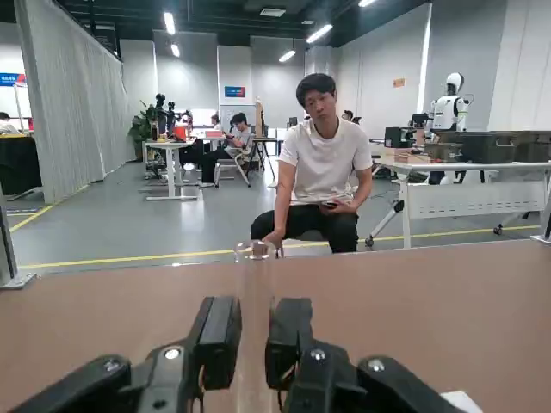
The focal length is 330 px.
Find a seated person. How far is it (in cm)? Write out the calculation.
Position in the image: (320, 176)
Edges: (278, 160), (372, 182)
Span in the image = sqrt((372 - 278)^2 + (182 - 160)^2) = 97 px
Real span ≈ 47.8 cm
Depth = focal length * real span / span in the image = 330 * 47.8 / 97 = 162.6 cm
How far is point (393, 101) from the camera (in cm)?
595.1
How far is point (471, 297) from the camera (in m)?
0.520
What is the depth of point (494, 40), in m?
4.093
